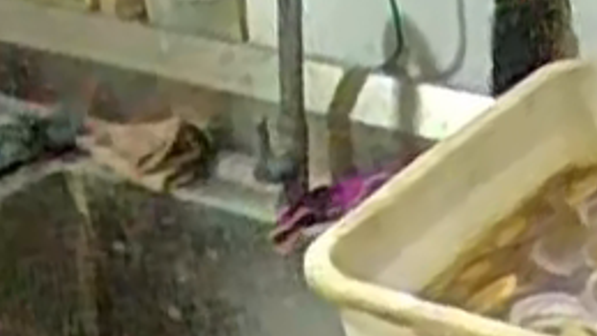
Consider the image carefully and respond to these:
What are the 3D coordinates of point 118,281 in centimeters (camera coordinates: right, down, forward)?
(-19.0, 12.1, 155.6)

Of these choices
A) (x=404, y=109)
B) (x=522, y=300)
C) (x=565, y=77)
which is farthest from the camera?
(x=404, y=109)

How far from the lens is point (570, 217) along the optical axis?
1.197m

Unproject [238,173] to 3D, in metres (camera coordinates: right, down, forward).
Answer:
(-0.065, 0.006, 1.595)

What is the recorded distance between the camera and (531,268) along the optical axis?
3.642 feet

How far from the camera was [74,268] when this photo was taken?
1.537 meters

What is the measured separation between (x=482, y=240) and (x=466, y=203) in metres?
0.037

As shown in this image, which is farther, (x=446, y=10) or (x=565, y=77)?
(x=446, y=10)

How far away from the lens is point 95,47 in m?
1.640

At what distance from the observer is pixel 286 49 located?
55.47 inches

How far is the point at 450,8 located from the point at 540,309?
472mm

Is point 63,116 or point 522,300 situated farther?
point 63,116

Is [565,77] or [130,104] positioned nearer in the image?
[565,77]

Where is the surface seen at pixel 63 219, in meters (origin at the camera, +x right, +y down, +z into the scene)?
(-0.246, 0.055, 1.553)

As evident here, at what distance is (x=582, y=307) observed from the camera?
1.049 meters

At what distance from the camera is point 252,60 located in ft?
5.140

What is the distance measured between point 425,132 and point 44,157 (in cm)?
42.8

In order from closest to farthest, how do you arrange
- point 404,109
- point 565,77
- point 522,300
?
1. point 522,300
2. point 565,77
3. point 404,109

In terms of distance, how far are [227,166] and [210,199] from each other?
0.052m

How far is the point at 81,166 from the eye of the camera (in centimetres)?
157.3

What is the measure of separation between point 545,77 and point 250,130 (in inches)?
18.01

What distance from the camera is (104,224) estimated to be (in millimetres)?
1528

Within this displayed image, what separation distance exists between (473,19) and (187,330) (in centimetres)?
48.2
